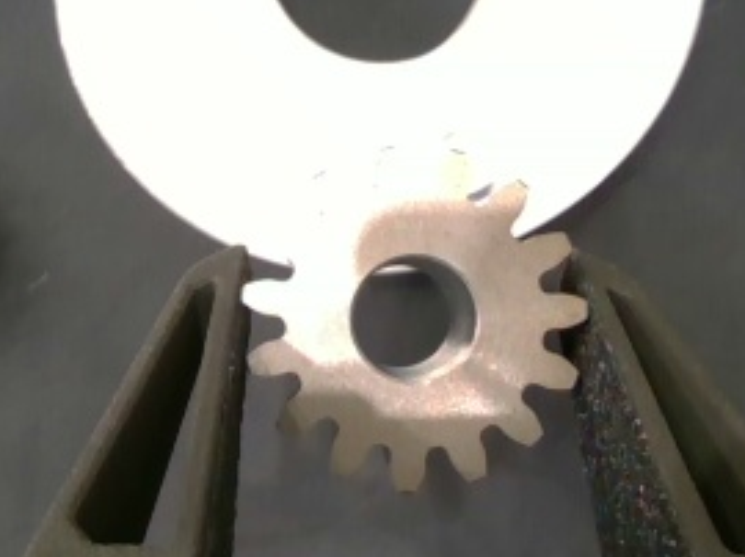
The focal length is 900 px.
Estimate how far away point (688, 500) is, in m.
0.082
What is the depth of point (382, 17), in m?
0.197
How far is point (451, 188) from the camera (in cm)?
10.7
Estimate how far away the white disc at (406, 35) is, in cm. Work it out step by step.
Real span ≈ 13.5 cm
Edge pixels: (62, 35), (693, 35)
Span in the image = 693 - 62 = 631 px
Depth = focal length · real span / span in the image = 900 · 13.5 / 631 = 19.3 cm
